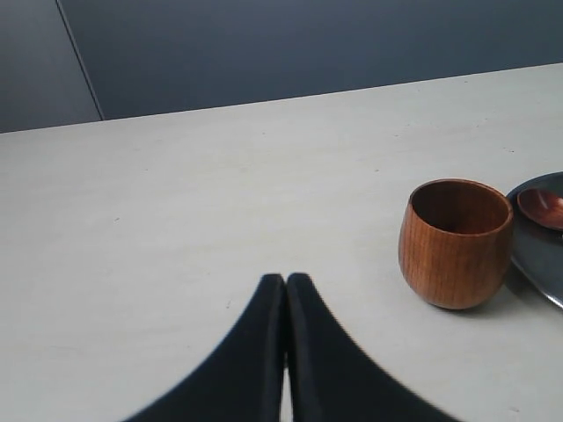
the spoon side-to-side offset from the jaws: Right: 235 mm.
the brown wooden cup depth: 290 mm.
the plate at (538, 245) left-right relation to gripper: Right.
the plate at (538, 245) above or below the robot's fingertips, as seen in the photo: Above.
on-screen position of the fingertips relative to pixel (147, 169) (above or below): Below.
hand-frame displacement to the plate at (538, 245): Right: 213 mm, then down: 98 mm, then forward: 224 mm.
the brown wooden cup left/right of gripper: Right.
